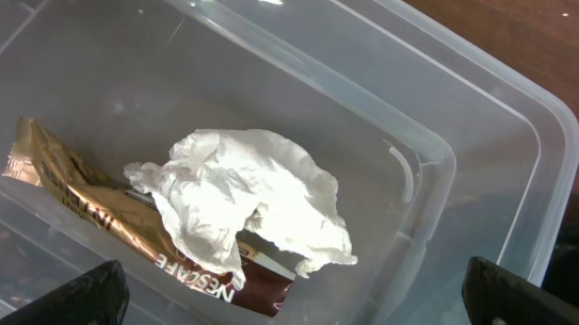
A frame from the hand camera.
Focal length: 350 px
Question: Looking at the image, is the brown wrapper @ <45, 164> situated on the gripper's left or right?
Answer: Left

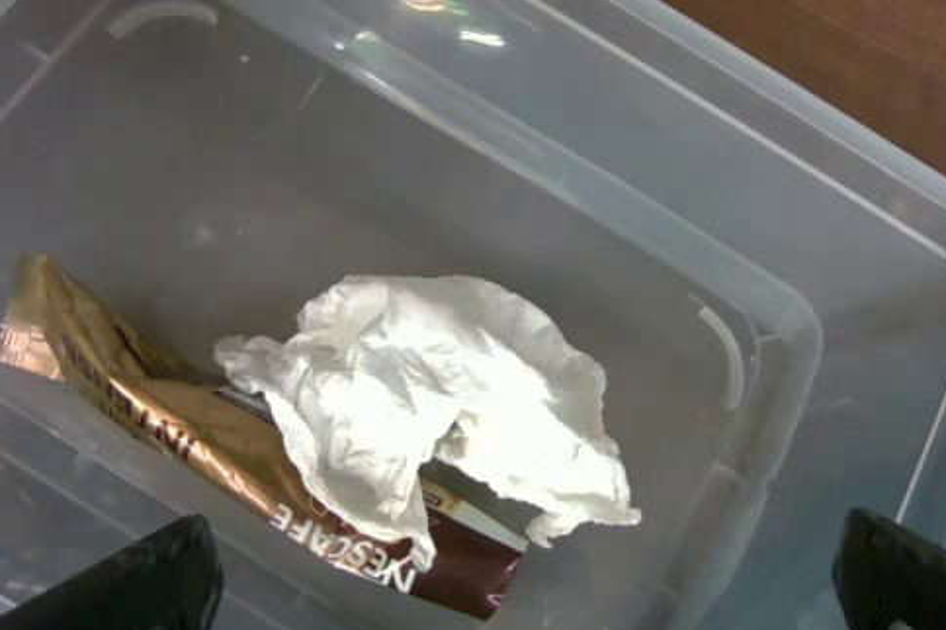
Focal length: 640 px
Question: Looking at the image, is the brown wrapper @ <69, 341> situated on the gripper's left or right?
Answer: Left

